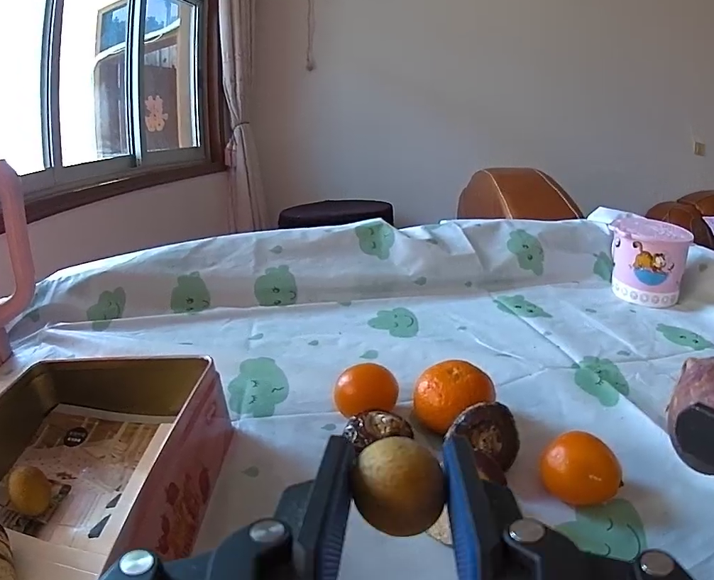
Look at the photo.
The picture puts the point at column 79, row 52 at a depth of 124.8 centimeters.
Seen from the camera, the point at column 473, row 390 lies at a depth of 22.0 centimeters.
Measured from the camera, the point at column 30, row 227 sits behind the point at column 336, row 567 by 97.2 centimeters.
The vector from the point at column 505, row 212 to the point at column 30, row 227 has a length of 151.3 centimeters.
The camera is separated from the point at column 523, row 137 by 230.1 centimeters.
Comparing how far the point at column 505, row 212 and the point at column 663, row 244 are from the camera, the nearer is the point at column 663, row 244.
